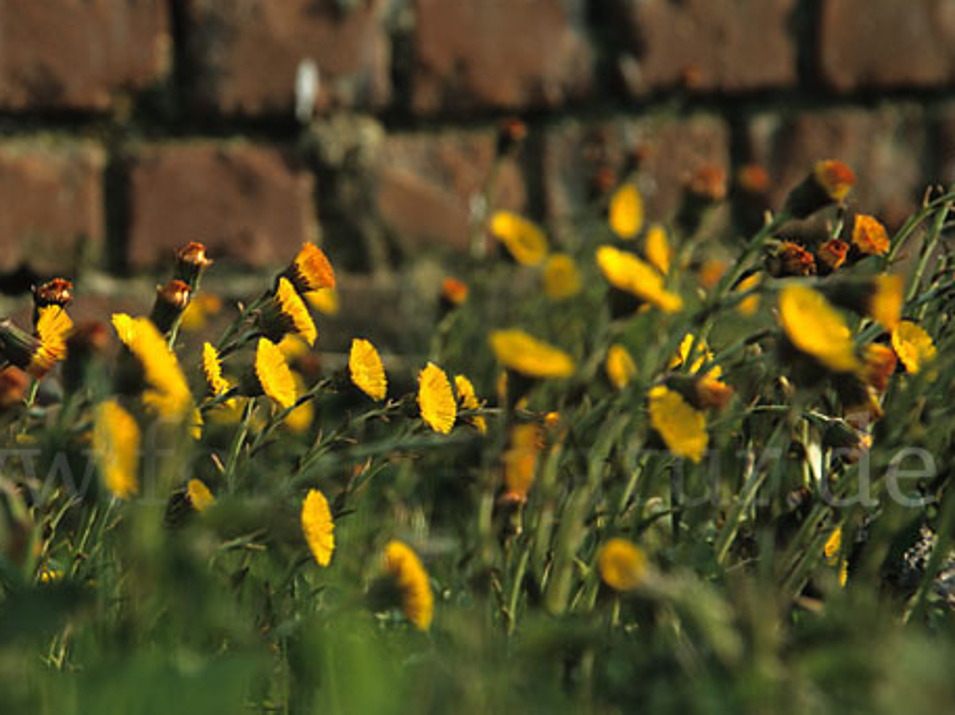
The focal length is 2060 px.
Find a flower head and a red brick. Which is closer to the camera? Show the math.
Flower head: at (410, 584), depth ≈ 67.5 cm
Red brick: at (67, 44), depth ≈ 112.4 cm
Comparison: 67.5 < 112.4
Answer: flower head
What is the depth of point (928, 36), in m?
1.199
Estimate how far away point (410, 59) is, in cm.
116.1
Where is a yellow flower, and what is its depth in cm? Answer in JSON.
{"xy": [115, 448], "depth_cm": 63.1}
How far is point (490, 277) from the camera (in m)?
1.192
